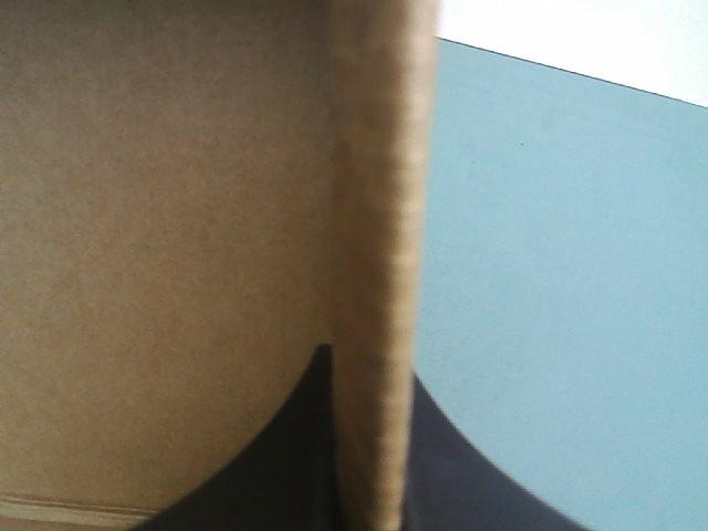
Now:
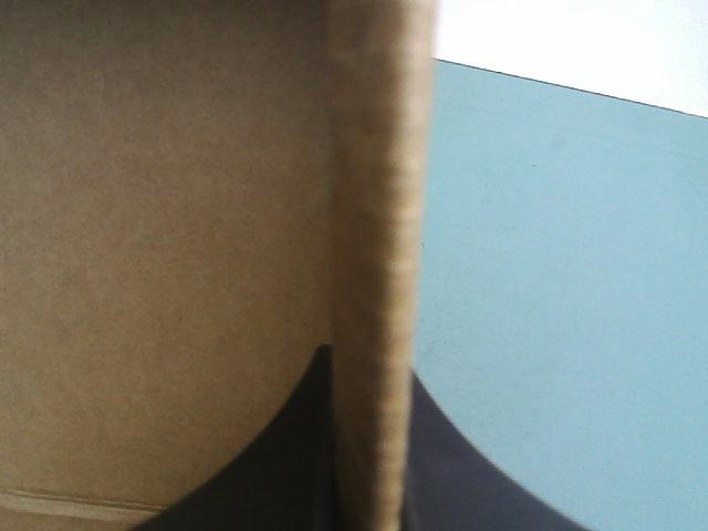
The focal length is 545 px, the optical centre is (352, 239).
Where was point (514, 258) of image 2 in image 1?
[498, 235]
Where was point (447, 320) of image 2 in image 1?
[428, 293]
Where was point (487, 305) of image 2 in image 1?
[468, 281]
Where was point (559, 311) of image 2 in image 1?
[538, 288]
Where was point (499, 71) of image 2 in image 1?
[492, 50]
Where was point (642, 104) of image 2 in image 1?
[632, 88]
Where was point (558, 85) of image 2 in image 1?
[549, 66]
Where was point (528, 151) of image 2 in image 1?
[516, 130]
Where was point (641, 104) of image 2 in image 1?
[631, 88]
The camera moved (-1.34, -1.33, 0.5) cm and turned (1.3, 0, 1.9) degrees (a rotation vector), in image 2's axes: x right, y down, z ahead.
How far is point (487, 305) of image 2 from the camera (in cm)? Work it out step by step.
In image 1: (468, 281)
Lens distortion: small
Corrected for the turn = (468, 281) rotated by (-1.3, 0, -1.9) degrees = (470, 290)
Parallax in x = 470 − 487 = -17 px
Pixels from centre = 470 − 352 = 118 px
Depth = (focal length × move right − pixels from centre × move ahead) ÷ parallax = (545 × (-1.34) − 118 × 0.5) ÷ (-17) = (-730.3 − 59) ÷ (-17) = -789.3 ÷ (-17) = 46.4 cm
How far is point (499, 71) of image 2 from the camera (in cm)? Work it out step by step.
In image 1: (492, 50)
Lens distortion: small
Corrected for the turn = (492, 50) rotated by (-1.3, 0, -1.9) degrees = (485, 59)
Parallax in x = 485 − 499 = -14 px
Pixels from centre = 485 − 352 = 133 px
Depth = (focal length × move right − pixels from centre × move ahead) ÷ parallax = (545 × (-1.34) − 133 × 0.5) ÷ (-14) = (-730.3 − 66.5) ÷ (-14) = -796.8 ÷ (-14) = 56.9 cm
